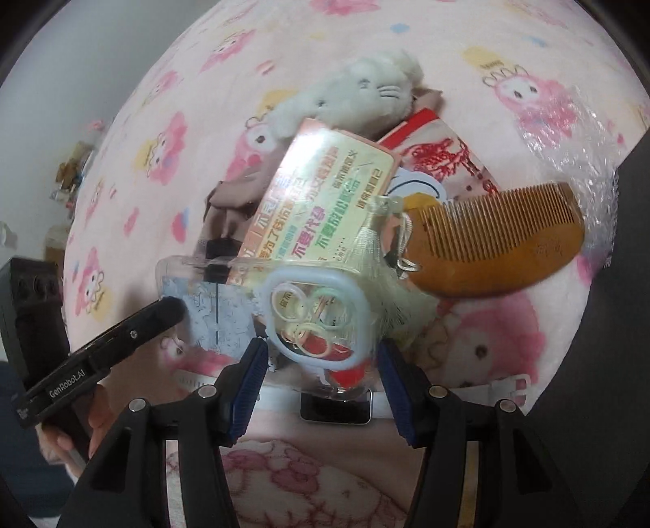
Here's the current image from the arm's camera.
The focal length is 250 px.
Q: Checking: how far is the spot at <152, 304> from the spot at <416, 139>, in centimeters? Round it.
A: ~17 cm
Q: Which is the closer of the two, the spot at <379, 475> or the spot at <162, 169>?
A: The spot at <379, 475>
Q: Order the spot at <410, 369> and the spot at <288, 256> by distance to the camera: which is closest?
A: The spot at <410, 369>
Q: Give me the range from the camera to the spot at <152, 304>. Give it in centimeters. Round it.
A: ~12 cm
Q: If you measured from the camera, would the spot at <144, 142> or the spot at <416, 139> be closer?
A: The spot at <416, 139>
